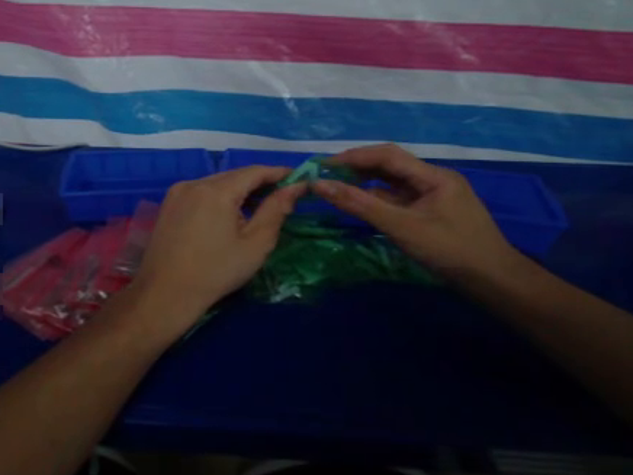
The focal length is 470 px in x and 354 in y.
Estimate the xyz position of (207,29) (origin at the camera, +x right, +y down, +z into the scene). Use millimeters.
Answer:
(-116, -310, 479)

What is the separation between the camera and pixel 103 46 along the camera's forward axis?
1.467 ft

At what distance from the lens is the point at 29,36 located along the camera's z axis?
0.43 metres

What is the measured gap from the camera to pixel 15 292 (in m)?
0.32

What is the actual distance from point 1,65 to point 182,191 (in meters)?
0.42

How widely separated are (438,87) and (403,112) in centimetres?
5.5

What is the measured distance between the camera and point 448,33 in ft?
1.79

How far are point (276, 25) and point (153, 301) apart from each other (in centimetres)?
43.4

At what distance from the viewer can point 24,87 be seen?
1.618ft

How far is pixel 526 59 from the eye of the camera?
0.58 meters

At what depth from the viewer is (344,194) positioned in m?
0.34

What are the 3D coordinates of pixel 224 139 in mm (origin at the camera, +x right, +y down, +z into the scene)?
(-112, -160, 579)

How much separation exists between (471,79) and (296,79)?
21.3cm

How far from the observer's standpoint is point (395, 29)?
1.739 ft

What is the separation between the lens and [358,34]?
1.731 feet

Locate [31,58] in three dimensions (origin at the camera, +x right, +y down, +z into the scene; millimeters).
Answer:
(-334, -274, 463)

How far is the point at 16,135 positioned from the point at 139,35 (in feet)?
0.81

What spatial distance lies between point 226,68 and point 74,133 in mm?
237
